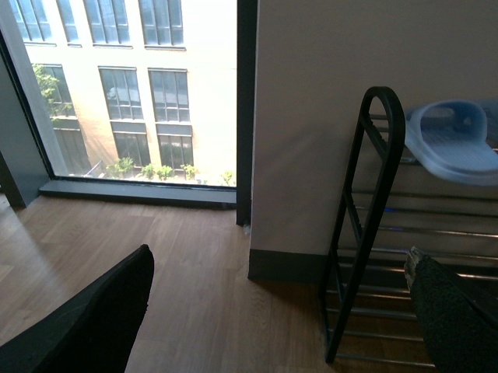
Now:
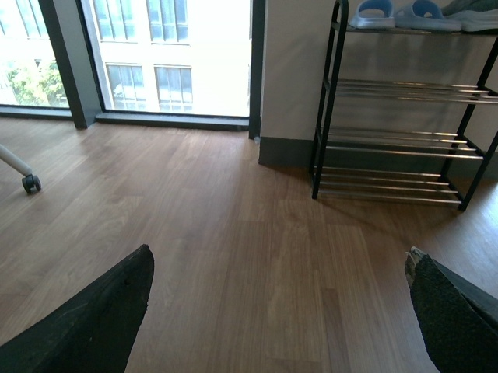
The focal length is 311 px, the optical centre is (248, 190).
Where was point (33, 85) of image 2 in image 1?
hidden
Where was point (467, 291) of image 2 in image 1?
on the gripper
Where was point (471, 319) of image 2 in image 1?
on the gripper
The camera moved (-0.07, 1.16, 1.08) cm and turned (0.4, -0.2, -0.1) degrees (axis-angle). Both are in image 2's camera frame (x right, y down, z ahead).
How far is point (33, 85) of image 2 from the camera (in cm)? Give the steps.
Match in image 1: hidden, so can't triangulate
Estimated depth ≈ 178.2 cm
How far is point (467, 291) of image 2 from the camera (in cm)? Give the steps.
Match in image 1: it moves with the camera, so can't triangulate
Estimated depth ≈ 7.5 cm
